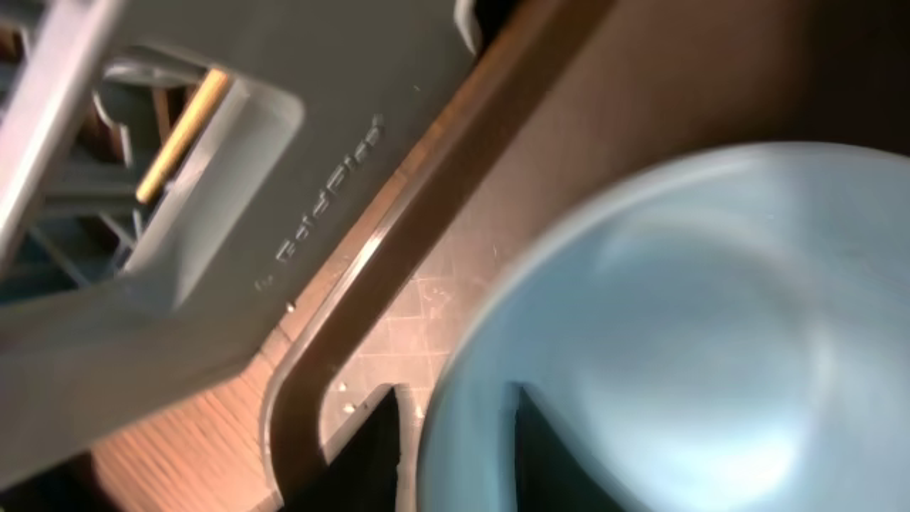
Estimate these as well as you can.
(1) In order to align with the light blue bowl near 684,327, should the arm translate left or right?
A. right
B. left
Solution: A. right
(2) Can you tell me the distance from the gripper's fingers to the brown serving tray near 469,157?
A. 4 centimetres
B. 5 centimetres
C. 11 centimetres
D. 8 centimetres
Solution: D. 8 centimetres
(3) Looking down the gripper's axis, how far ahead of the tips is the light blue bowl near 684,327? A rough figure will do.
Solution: 2 centimetres
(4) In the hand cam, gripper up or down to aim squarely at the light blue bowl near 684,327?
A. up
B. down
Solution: A. up
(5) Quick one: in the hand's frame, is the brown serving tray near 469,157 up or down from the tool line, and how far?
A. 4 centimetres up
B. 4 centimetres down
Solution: A. 4 centimetres up
